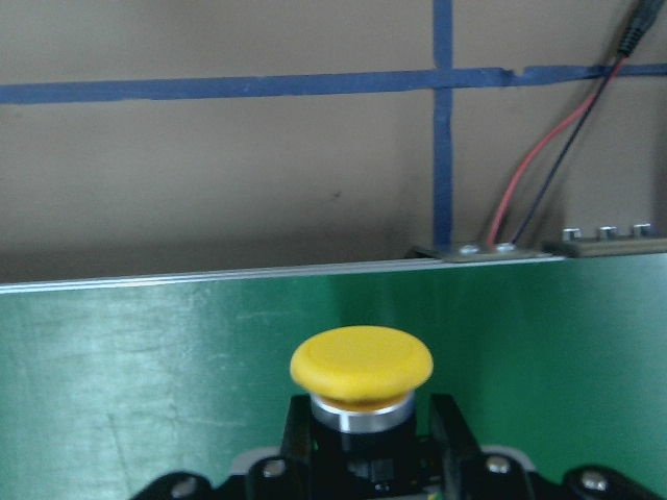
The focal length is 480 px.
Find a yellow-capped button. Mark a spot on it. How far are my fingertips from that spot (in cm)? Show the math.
Where the fingertips would meet: at (371, 424), depth ≈ 16.0 cm
Yellow-capped button: at (357, 367), depth ≈ 14.1 cm
Forward = object depth − fingertip depth = 14.1 − 16.0 = -1.9 cm
Right of the fingertips ≈ -0.5 cm
Down from the fingertips ≈ -2.3 cm
Total distance = √(forward² + right² + down²) = √((-1.9)² + (-0.5)² + (-2.3)²) = 3.0 cm
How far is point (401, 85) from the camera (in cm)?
25.1
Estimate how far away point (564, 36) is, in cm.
25.0
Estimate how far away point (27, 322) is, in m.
0.188
